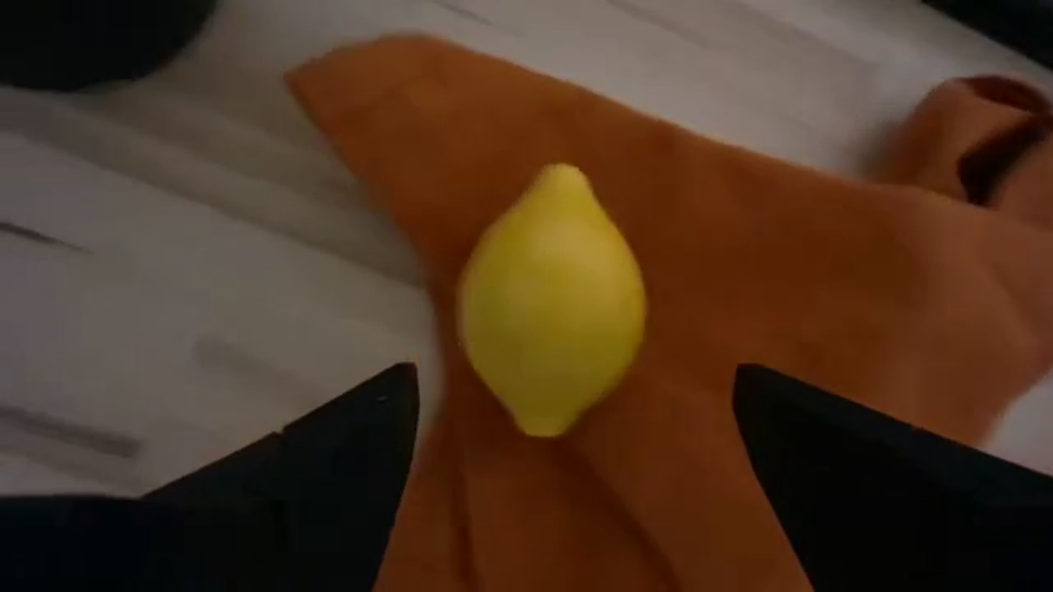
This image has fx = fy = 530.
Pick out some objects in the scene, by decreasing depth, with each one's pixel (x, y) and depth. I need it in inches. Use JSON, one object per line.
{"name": "orange cloth", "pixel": [897, 296], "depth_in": 4.9}
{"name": "yellow lemon", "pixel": [552, 296], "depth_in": 4.5}

